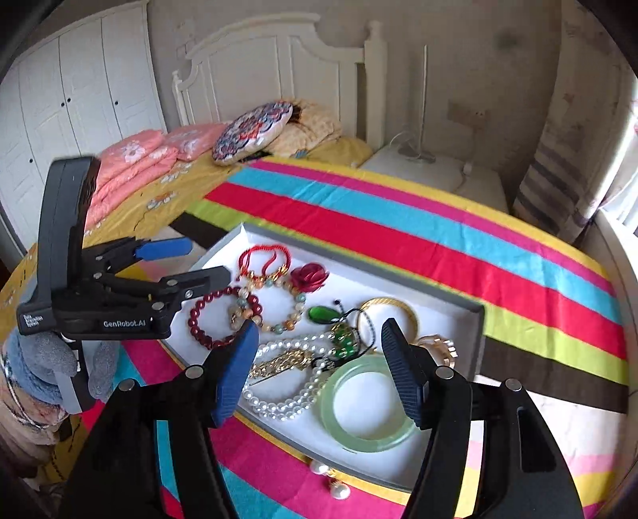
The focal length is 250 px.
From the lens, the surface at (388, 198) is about 15 in away.
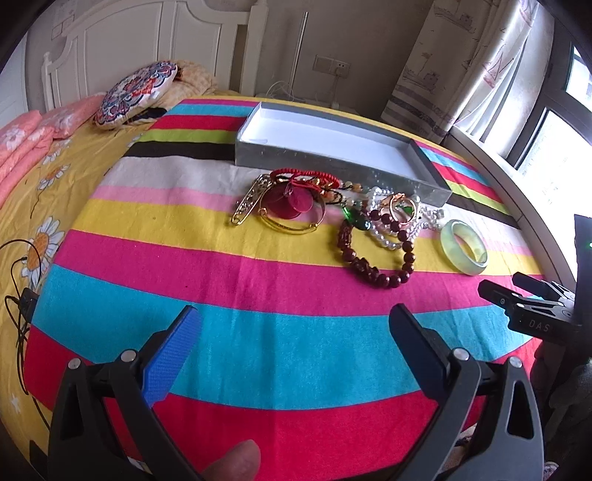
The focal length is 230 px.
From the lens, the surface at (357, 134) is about 14 in away.
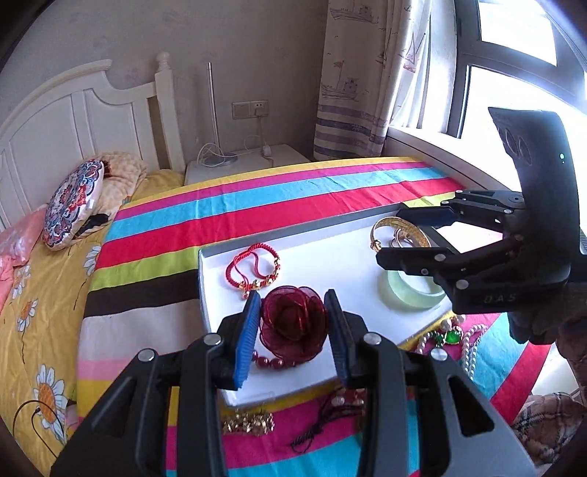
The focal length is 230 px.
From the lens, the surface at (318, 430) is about 5 in away.
